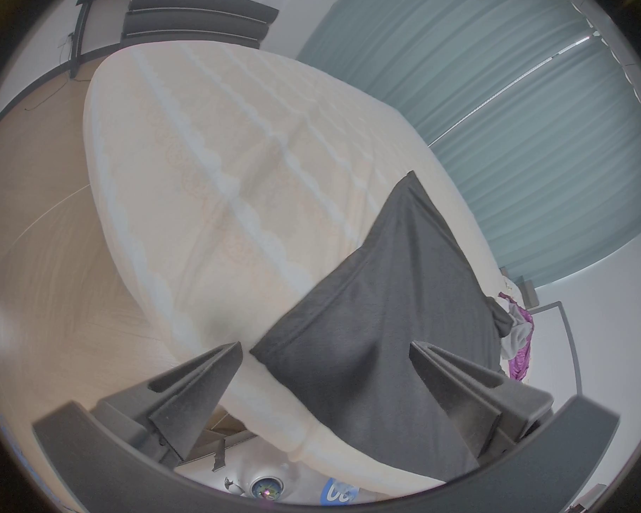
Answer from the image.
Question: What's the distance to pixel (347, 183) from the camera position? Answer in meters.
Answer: Approx. 0.205 meters

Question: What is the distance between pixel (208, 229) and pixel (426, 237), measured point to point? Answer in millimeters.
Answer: Approx. 291 millimeters

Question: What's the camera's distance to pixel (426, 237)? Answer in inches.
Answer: Approx. 10.6 inches

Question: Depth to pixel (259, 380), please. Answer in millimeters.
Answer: Approx. 91 millimeters

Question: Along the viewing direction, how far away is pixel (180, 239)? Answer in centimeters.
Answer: Approx. 9.3 centimeters

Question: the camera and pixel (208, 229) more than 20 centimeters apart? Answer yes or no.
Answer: No

